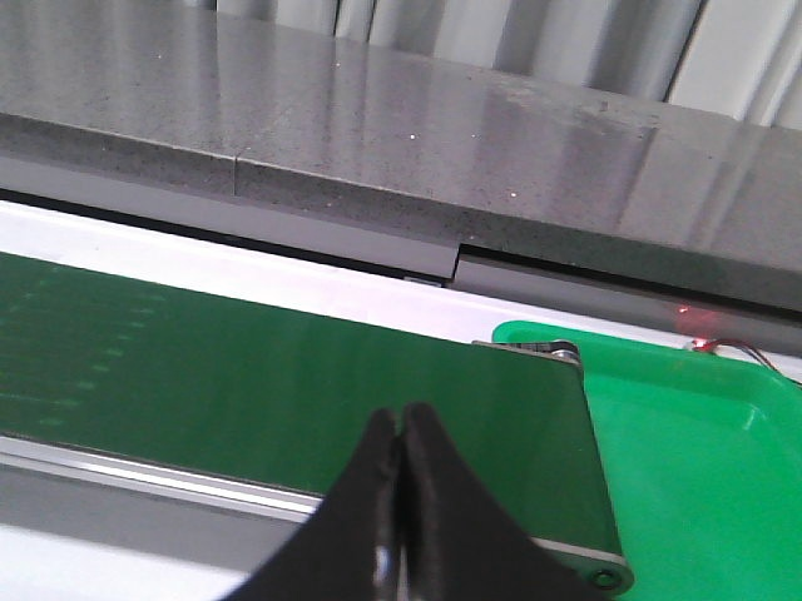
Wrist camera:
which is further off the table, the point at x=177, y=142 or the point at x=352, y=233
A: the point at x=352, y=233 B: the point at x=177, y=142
B

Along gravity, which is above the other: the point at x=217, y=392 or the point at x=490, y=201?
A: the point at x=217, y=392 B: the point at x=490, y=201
B

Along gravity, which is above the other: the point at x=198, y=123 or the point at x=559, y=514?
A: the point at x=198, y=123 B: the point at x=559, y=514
A

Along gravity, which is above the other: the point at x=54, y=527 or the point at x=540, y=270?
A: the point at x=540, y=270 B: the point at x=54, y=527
A

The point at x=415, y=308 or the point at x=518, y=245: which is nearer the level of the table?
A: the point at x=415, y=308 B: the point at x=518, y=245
A

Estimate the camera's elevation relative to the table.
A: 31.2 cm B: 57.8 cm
A

